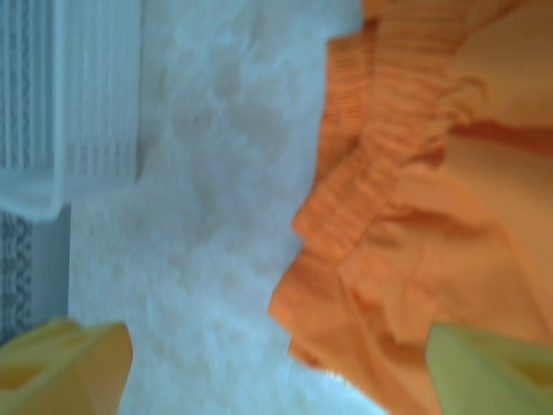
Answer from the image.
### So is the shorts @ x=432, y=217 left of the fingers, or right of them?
right

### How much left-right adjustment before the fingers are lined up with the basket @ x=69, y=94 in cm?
left: 20

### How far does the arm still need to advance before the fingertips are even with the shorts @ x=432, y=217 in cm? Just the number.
9

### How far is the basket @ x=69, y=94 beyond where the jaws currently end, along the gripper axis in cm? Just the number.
27

